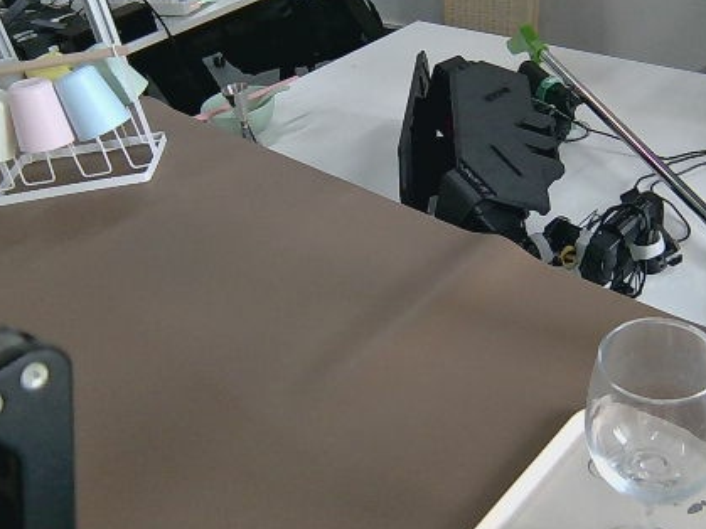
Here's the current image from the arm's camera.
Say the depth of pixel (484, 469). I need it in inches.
24 inches

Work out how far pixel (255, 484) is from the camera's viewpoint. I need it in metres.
0.64 metres

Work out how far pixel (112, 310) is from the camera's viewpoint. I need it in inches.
34 inches

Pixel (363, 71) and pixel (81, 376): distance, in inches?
38 inches

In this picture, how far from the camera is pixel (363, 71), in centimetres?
157 centimetres

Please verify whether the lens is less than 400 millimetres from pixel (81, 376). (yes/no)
no

